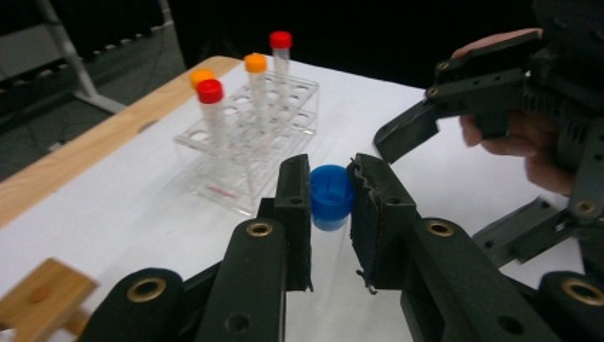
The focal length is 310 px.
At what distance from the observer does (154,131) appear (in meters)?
0.411

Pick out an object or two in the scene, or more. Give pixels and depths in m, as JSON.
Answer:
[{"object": "blue-capped tube", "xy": [331, 195], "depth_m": 0.097}]

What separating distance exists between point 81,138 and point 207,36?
1139mm

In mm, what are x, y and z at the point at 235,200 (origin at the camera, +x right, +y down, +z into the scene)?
(-68, 30, 320)

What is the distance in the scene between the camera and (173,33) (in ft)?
7.542

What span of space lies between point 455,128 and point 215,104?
322 mm

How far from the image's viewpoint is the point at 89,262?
0.271 m

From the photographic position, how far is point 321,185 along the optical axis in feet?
0.328

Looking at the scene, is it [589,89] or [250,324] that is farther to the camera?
[589,89]

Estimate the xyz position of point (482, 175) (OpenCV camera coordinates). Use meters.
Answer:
(0.205, 0.005, 0.350)

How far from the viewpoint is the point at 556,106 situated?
0.155m

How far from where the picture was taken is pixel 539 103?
160 millimetres

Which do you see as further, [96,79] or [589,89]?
[96,79]

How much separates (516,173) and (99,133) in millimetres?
547

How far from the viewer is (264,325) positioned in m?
0.046

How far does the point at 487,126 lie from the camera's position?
0.606 ft

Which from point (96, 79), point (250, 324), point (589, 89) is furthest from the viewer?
point (96, 79)

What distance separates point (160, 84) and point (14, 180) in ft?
4.973
